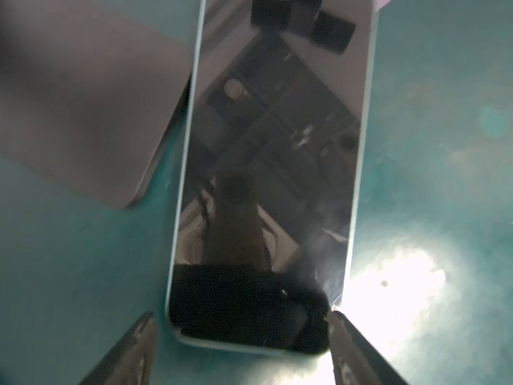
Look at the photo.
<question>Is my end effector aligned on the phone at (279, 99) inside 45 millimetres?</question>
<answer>Nope.</answer>
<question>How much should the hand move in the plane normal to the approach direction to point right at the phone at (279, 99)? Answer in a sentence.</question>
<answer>The in-plane displacement from the gripper axis to the phone at (279, 99) amounts to 0.7 inches right and 2.9 inches up.</answer>
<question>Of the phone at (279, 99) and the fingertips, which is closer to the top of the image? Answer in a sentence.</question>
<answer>The phone at (279, 99) is nearer the top of the image than the fingertips.</answer>
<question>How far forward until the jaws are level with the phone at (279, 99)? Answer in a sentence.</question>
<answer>Measured along the approach axis, the fingertips are short of the phone at (279, 99) by 1.8 inches.</answer>
